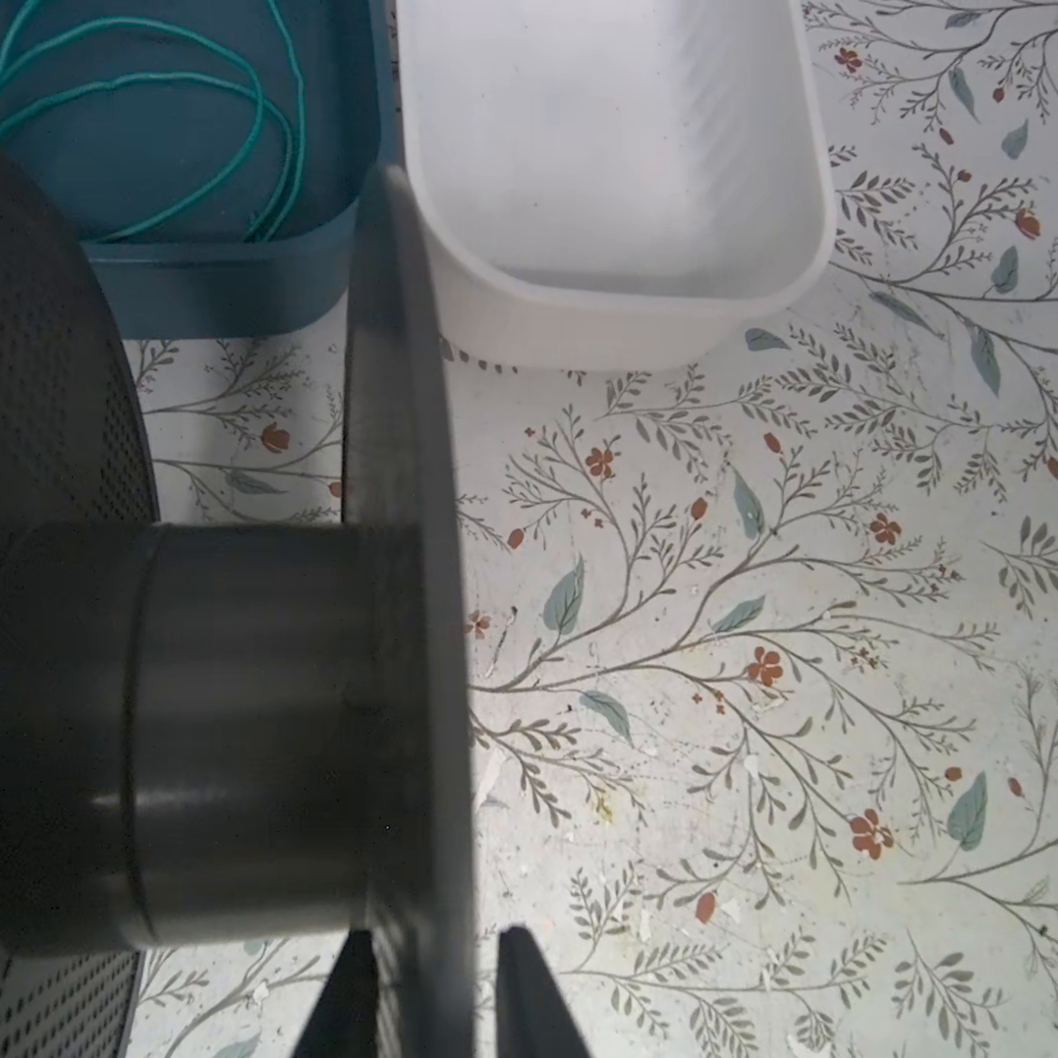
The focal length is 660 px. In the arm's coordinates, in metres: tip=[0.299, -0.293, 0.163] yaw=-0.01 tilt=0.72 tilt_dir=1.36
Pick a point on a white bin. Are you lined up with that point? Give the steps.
White bin: pixel (614, 140)
Going straight down, the gripper lands at: (430, 973)
Error right in the picture ≈ 0.115 m
Error up in the picture ≈ 0.296 m
Picture right, in the arm's axes = (cos(yaw), sin(yaw)) = (cos(-0.01), sin(-0.01)) = (1.000, -0.010)
Picture up, in the arm's axes = (-sin(yaw), cos(yaw)) = (0.010, 1.000)
Move = error right × picture right + error up × picture up = 0.115 × (1.000, -0.010) + 0.296 × (0.010, 1.000) = (0.118, 0.295) m
Goal = tip + move = (0.299, -0.293) + (0.118, 0.295) = (0.417, 0.002) m
Length of the move = √(0.118² + 0.295²) = 0.318 m
Lined up (within 0.02 m)? 0.318 ≥ 0.02, so no
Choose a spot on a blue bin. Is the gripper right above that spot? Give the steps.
Blue bin: pixel (116, 153)
Going straight down, the gripper lands at: (430, 973)
Error right in the picture ≈ -0.104 m
Error up in the picture ≈ 0.253 m
Picture right, in the arm's axes = (cos(yaw), sin(yaw)) = (cos(-0.01), sin(-0.01)) = (1.000, -0.010)
Picture up, in the arm's axes = (-sin(yaw), cos(yaw)) = (0.010, 1.000)
Move = error right × picture right + error up × picture up = -0.104 × (1.000, -0.010) + 0.253 × (0.010, 1.000) = (-0.101, 0.254) m
Goal = tip + move = (0.299, -0.293) + (-0.101, 0.254) = (0.198, -0.039) m
Length of the move = √((-0.101)² + 0.254²) = 0.273 m
Lined up (within 0.02 m)? 0.273 ≥ 0.02, so no
